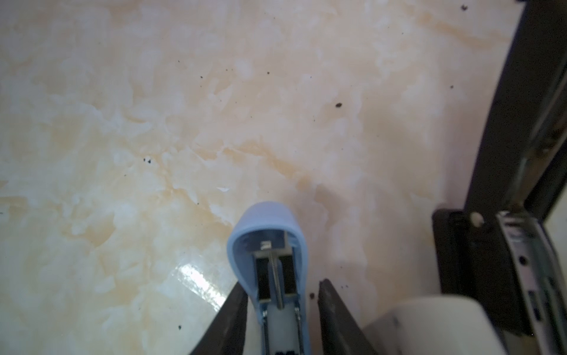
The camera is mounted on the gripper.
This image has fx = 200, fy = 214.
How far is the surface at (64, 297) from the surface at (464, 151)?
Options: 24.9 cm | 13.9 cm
24.9 cm
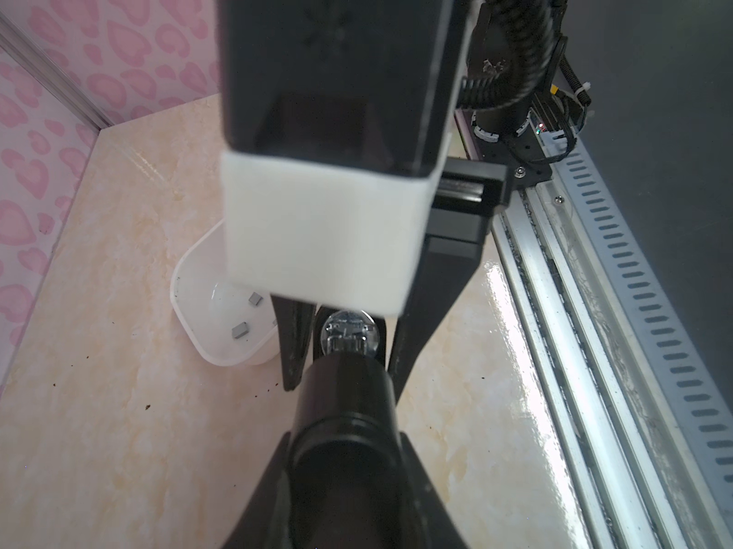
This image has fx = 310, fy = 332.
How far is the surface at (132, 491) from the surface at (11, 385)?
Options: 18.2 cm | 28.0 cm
28.0 cm
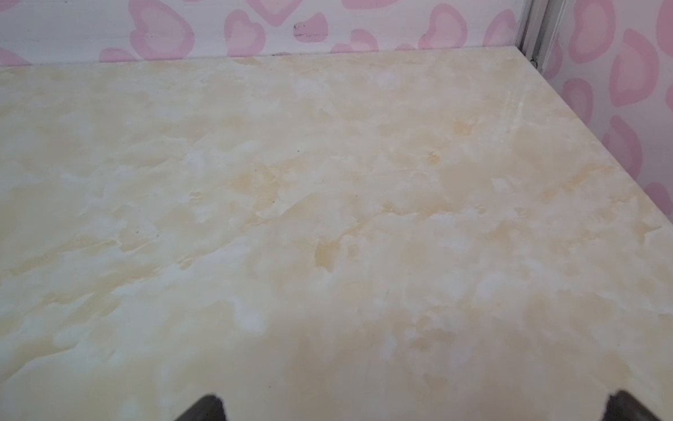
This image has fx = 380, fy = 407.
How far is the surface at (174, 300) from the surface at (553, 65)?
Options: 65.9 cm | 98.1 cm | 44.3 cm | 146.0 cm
44.3 cm
